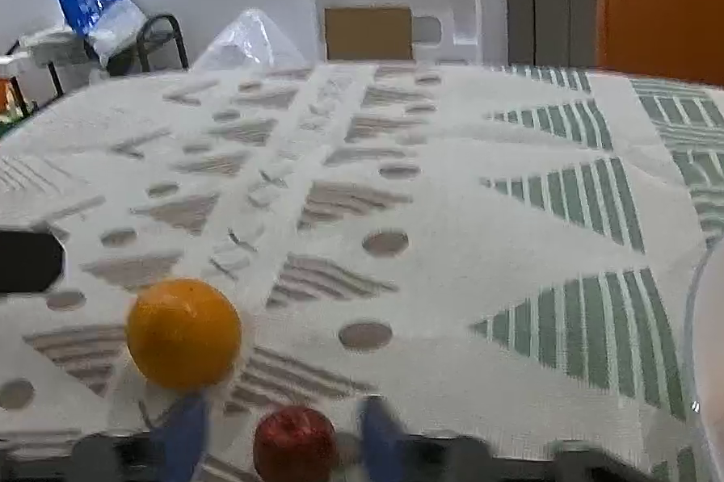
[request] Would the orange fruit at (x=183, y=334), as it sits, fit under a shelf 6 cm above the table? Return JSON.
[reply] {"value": true}
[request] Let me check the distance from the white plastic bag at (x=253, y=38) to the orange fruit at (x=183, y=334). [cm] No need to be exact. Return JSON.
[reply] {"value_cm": 148}
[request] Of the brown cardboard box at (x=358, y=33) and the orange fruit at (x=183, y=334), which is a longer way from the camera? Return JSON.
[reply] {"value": "brown cardboard box"}
